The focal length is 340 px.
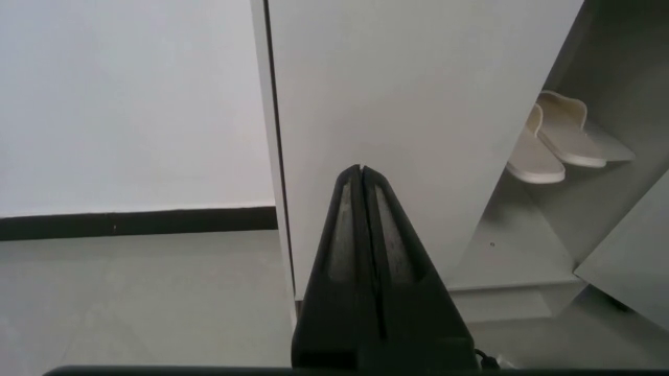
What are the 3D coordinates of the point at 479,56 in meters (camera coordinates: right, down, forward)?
(0.124, -0.115, 0.288)

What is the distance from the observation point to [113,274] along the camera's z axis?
0.754m

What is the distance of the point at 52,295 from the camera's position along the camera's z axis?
71.8 centimetres

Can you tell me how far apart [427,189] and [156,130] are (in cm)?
52.5

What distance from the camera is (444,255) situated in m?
0.492

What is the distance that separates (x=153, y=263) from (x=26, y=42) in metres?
0.471

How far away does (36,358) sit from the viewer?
635 millimetres

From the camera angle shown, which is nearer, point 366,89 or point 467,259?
point 366,89

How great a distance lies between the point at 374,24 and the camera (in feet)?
0.853

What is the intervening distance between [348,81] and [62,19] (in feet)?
1.654

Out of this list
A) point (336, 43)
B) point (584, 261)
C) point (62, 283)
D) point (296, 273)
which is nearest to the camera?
point (336, 43)

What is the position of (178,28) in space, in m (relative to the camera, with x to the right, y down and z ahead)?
(-0.242, -0.257, 0.531)

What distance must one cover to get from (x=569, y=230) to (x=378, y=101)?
0.554 m

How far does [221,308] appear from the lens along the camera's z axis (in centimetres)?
70.9

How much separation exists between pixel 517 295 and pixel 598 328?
17.6 centimetres

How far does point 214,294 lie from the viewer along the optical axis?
2.394 ft

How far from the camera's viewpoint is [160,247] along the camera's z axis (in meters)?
0.807

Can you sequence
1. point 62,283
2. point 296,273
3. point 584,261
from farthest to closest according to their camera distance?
1. point 62,283
2. point 584,261
3. point 296,273

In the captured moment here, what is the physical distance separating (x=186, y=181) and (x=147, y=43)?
0.955ft

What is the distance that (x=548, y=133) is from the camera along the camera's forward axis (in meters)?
0.503

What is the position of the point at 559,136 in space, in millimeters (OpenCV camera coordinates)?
(334, -84, 501)

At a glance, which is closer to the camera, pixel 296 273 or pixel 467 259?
pixel 296 273

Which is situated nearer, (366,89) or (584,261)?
(366,89)
